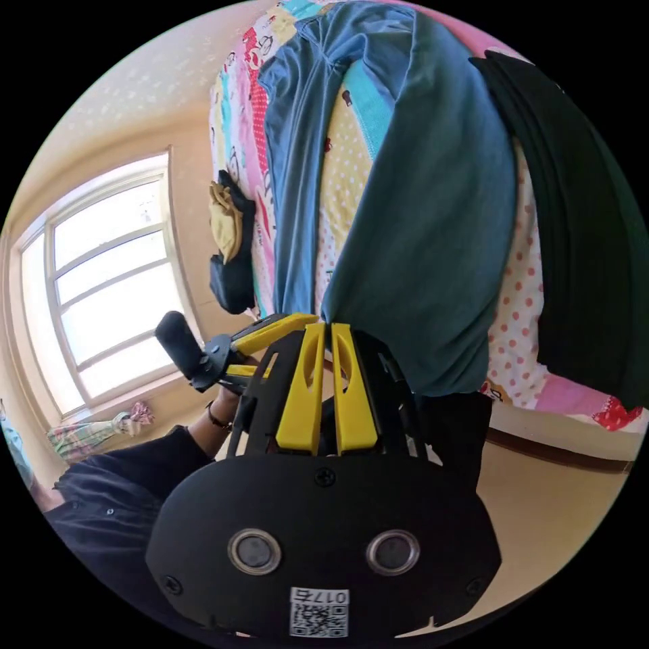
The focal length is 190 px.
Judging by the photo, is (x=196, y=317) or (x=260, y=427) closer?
(x=260, y=427)

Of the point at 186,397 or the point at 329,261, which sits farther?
the point at 186,397

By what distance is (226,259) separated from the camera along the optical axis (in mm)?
643

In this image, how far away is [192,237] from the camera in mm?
1153

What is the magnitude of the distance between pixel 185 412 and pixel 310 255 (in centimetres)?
192.6

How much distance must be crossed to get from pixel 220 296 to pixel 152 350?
4.044 ft

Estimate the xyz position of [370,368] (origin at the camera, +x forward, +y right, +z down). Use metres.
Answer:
(0.086, 0.023, 0.018)

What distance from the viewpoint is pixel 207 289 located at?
1.321 meters

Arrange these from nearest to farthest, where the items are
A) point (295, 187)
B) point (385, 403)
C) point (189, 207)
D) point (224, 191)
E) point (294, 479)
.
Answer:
point (294, 479), point (385, 403), point (295, 187), point (224, 191), point (189, 207)

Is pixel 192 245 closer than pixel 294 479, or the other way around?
pixel 294 479

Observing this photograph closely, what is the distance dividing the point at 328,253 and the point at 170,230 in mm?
1680

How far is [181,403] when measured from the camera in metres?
1.422

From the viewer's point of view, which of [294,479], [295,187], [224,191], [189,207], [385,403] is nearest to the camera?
[294,479]

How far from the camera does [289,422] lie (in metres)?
0.065

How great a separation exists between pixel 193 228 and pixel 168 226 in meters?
0.333

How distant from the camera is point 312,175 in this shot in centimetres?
28.2

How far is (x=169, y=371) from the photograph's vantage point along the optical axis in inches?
54.06

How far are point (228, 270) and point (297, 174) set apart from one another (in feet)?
1.617

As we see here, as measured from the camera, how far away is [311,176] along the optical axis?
28.5 cm

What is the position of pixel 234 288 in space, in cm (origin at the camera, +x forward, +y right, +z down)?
(73.5, -36.5, -17.8)

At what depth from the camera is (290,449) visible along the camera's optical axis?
5.9 centimetres

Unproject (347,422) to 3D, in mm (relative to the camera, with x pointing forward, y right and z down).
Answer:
(66, 9, 34)

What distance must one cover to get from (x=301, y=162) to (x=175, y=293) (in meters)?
1.659
